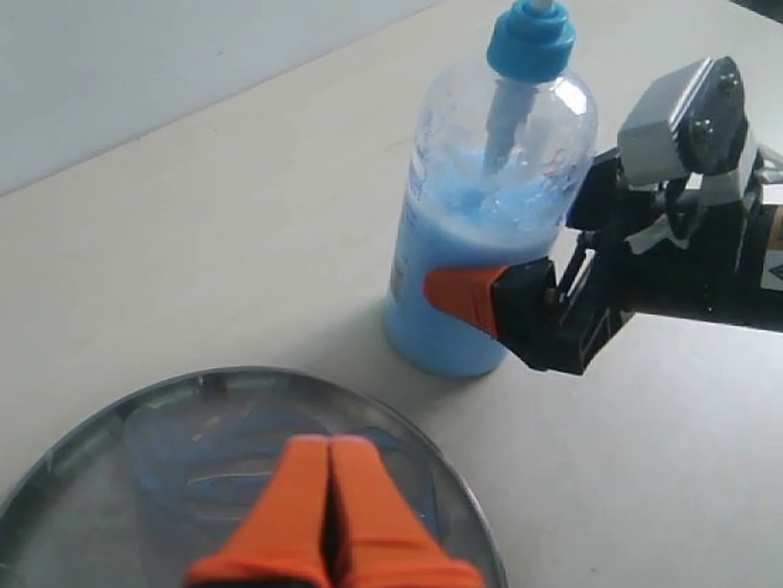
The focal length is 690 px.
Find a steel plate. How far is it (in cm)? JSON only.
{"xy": [149, 485], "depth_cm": 38.7}
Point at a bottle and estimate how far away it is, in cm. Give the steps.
Pixel: (507, 123)
Edges: (409, 167), (569, 204)
Span in pixels = √((569 - 409)² + (204 - 167)²) = 164 px
Real span ≈ 7.7 cm
Distance from the camera = focal length × real span / span in pixels = 690 × 7.7 / 164 = 32.4 cm
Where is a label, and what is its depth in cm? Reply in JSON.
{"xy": [772, 279], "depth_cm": 26.8}
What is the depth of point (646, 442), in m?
0.41
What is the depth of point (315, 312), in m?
0.47
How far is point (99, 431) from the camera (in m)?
0.40
